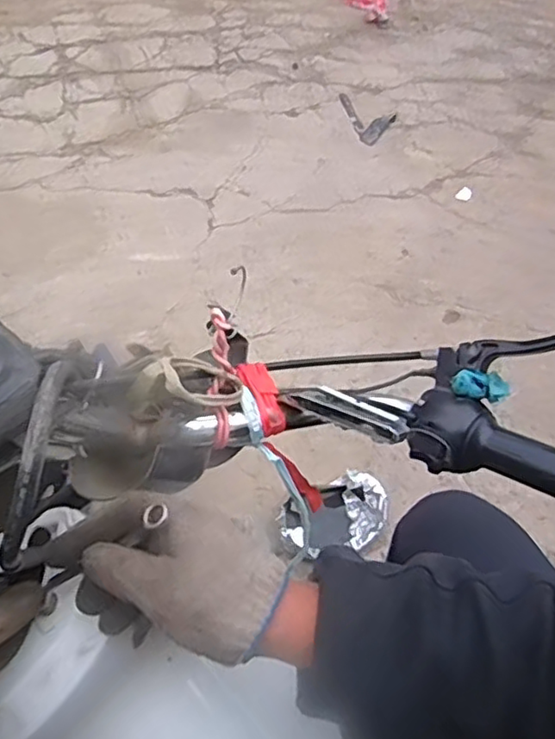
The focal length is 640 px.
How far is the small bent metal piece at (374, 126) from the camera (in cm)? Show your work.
Edges: (338, 96), (397, 118)
Real size: about 15.7 cm
Apparent size = sqrt((397 - 338)^2 + (118 - 96)^2) = 63 px
Depth = focal length * real size / apparent size = 640 * 15.7 / 63 = 159.5 cm
